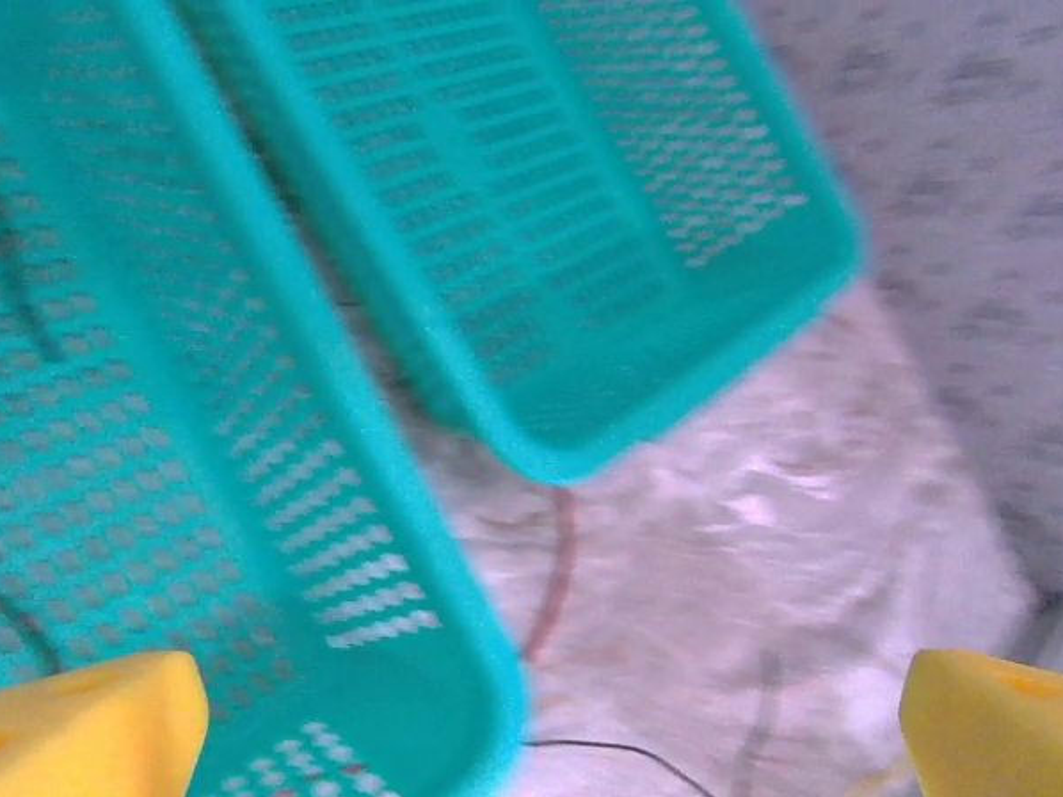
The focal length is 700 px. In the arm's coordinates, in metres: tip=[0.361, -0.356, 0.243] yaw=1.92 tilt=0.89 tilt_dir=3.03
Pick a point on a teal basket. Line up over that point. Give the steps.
Teal basket: pixel (189, 475)
Where the gripper would land: (286, 671)
Error right in the picture ~ -0.047 m
Error up in the picture ~ 0.073 m
Picture right, in the arm's axes = (cos(yaw), sin(yaw)) = (cos(1.92), sin(1.92)) = (-0.342, 0.940)
Picture up, in the arm's axes = (-sin(yaw), cos(yaw)) = (-0.940, -0.342)
Move = error right * picture right + error up * picture up = -0.047 * (-0.342, 0.940) + 0.073 * (-0.940, -0.342) = (-0.053, -0.069) m
Target = tip + move = (0.361, -0.356) + (-0.053, -0.069) = (0.308, -0.425) m
Length of the move = sqrt((-0.053)**2 + (-0.069)**2) = 0.087 m
Lined up already (within 0.02 m)? 0.087 >= 0.02, so no
